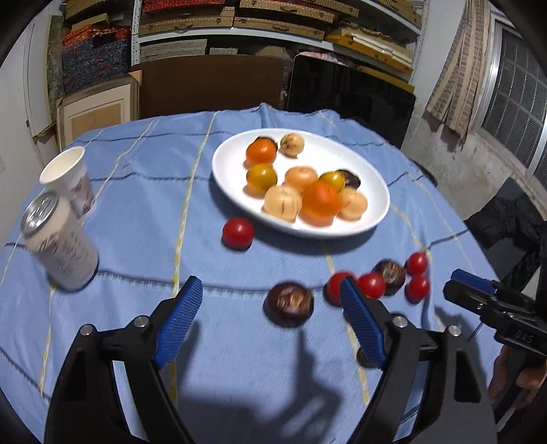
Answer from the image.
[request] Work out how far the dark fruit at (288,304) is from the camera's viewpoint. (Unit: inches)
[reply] ~6.2 inches.
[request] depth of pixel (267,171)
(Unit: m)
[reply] ~0.244 metres.
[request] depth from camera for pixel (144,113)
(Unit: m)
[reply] ~0.926 metres.
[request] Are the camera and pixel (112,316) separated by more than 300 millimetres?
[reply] No.
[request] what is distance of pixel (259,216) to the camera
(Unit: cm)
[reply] ~20.2 centimetres.
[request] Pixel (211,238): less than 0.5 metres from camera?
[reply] Yes.
